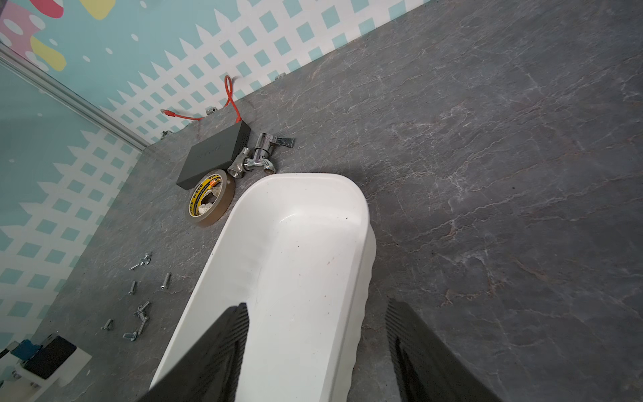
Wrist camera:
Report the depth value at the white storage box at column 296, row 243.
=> Roughly 10.7in
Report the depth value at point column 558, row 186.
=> Roughly 7.0in
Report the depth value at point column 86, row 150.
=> Roughly 27.7in
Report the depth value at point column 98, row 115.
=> Roughly 28.5in
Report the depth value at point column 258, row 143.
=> Roughly 15.0in
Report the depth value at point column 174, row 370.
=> Roughly 2.5in
